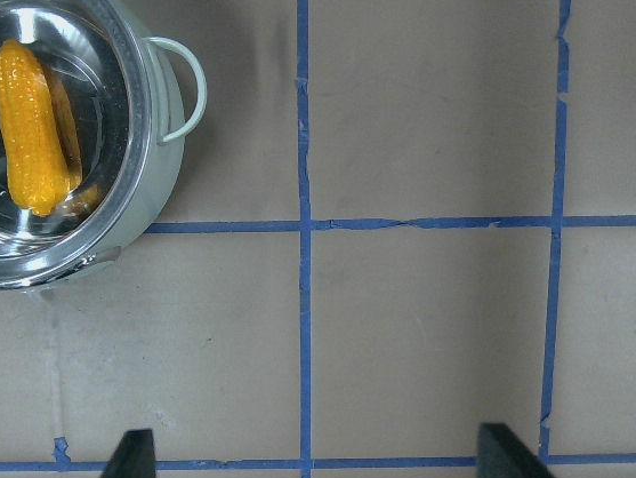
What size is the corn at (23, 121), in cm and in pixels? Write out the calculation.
Physical span ≈ 13.1 cm
Opposite edges: (2, 46), (50, 212)
Span in pixels = sqrt((50 - 2)^2 + (212 - 46)^2) = 173 px
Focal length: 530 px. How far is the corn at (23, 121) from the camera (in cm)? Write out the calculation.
Distance from the camera = focal length * physical span / span in pixels = 530 * 13.1 / 173 = 40.1 cm
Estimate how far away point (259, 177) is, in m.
0.490
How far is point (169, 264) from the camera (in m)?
0.500
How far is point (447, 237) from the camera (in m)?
0.496
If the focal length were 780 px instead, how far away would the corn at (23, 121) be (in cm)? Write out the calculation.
Distance from the camera = focal length * physical span / span in pixels = 780 * 13.1 / 173 = 59.1 cm
